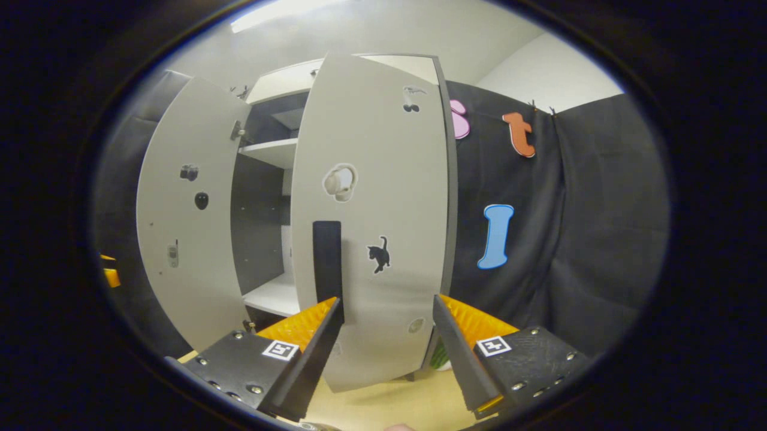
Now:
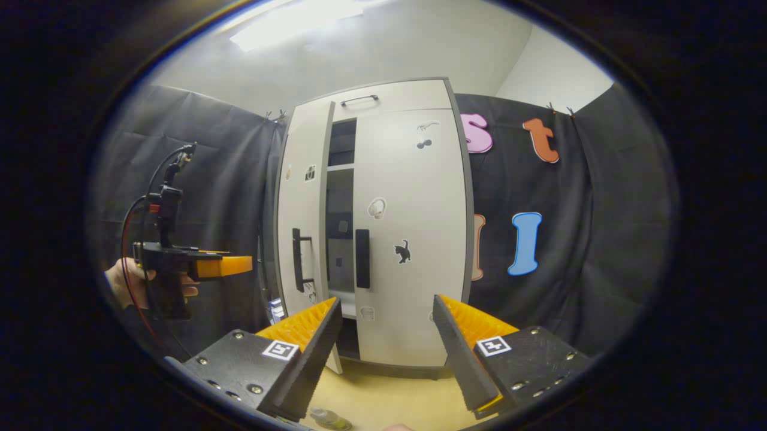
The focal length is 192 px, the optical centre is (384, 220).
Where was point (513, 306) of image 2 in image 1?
[483, 301]
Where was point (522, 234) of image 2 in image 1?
[493, 226]
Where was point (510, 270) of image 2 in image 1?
[480, 264]
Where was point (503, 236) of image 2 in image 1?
[473, 228]
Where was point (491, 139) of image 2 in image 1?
[469, 127]
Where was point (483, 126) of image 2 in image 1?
[461, 112]
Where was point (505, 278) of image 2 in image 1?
[474, 272]
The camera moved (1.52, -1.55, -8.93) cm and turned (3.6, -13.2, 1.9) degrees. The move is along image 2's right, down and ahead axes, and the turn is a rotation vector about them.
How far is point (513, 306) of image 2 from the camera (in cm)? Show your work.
In image 1: (483, 301)
Lens distortion: too large to triangulate
Depth ≈ 71.6 cm
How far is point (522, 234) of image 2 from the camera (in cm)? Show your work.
In image 1: (493, 226)
Lens distortion: too large to triangulate
Depth ≈ 69.5 cm
